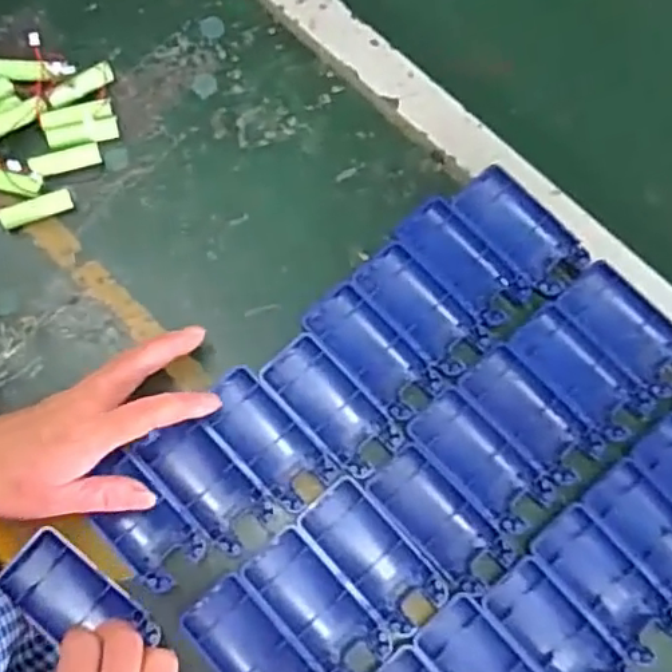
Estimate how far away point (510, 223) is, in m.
0.507
